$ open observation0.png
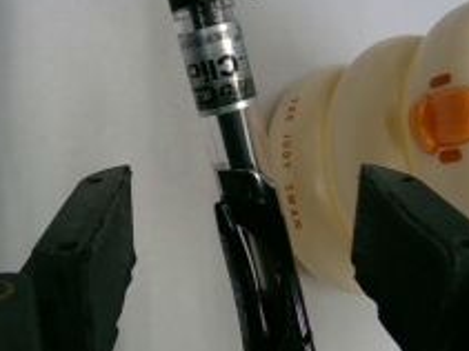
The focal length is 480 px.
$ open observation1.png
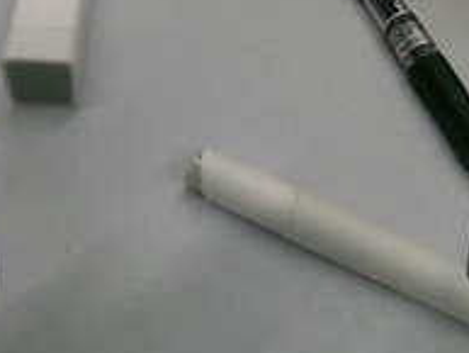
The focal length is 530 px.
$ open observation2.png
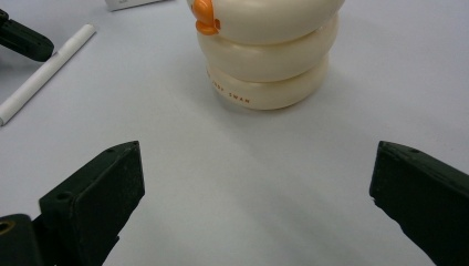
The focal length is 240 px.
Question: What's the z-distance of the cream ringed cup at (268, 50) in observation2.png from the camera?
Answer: 14.5 cm.

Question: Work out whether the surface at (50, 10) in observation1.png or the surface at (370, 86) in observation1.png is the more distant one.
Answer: The surface at (370, 86) in observation1.png.

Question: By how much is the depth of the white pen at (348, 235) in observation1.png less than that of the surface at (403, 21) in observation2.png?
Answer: 10.2 cm.

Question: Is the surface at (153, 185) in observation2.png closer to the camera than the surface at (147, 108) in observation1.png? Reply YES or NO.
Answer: NO.

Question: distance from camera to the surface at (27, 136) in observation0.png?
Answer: 14.4 cm.

